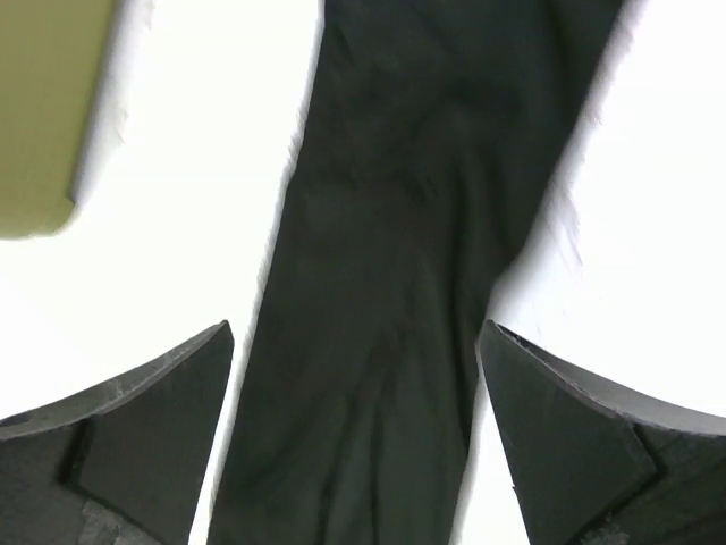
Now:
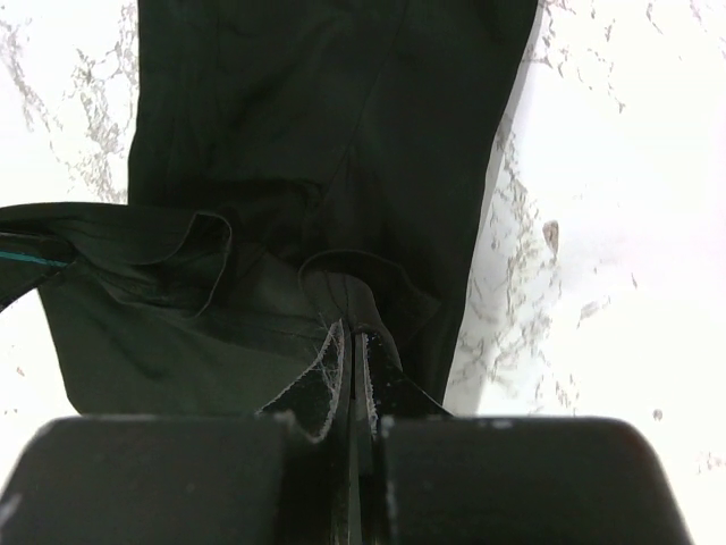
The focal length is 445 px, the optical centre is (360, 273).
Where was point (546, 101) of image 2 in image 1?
[601, 188]
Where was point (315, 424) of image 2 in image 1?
on the gripper
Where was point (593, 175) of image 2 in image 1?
[634, 245]
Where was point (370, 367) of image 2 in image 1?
on the gripper
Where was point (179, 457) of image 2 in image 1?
on the gripper
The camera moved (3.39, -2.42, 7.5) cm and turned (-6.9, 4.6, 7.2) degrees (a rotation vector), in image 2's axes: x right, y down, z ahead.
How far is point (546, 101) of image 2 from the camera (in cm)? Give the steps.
Same point in image 1: (601, 188)
Lens distortion: small
With the camera's turn undone = (601, 188) rotated by (6.9, -4.6, -7.2) degrees = (548, 108)
Shift in y = 108 - 101 = 7 px, too small to triangulate
Depth ~ 20.3 cm
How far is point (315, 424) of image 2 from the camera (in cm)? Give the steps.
Same point in image 1: it moves with the camera, so can't triangulate
Depth ~ 7.2 cm
